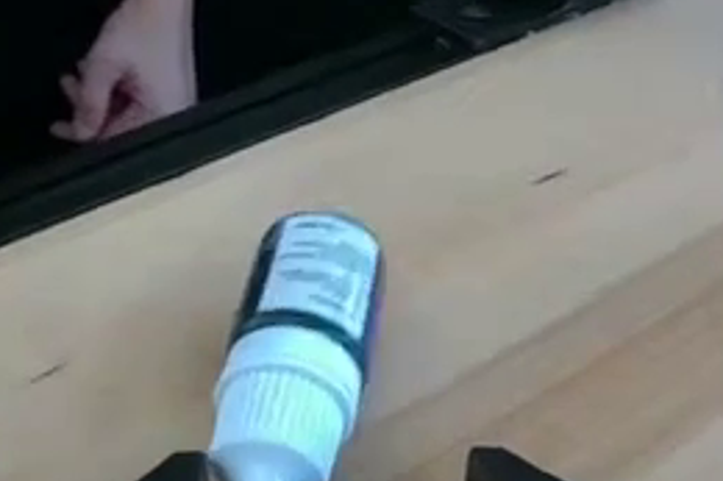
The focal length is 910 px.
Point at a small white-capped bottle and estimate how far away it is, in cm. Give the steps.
Position in the image: (290, 387)
Endpoints: (229, 361), (360, 400)
Size in pixels = √((360 - 229)² + (400 - 361)²) = 137 px
Physical size ≈ 1.6 cm
Depth = focal length · physical size / size in pixels = 910 · 1.6 / 137 = 10.6 cm
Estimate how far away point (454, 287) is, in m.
0.142
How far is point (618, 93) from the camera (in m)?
0.180
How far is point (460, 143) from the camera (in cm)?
17.1
